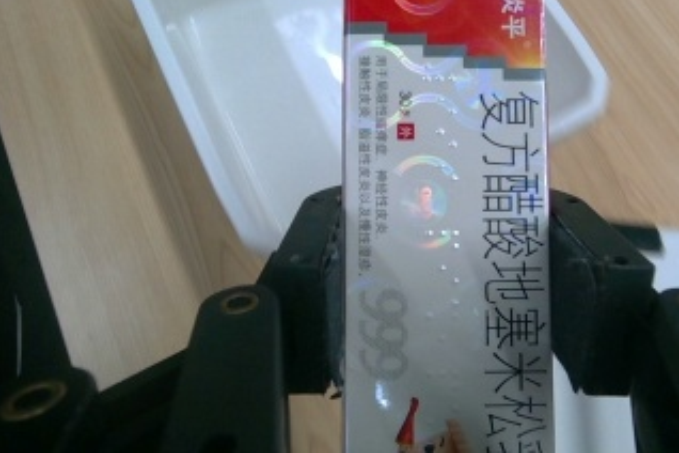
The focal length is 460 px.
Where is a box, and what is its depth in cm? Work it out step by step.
Pixel: (447, 191)
Endpoints: (344, 196), (545, 196)
Size in pixels = 545 - 344 = 201 px
True size ~ 3.7 cm
Depth = focal length * true size / size in pixels = 460 * 3.7 / 201 = 8.5 cm
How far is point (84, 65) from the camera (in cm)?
32.2
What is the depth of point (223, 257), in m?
0.29
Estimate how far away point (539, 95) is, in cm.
8.2
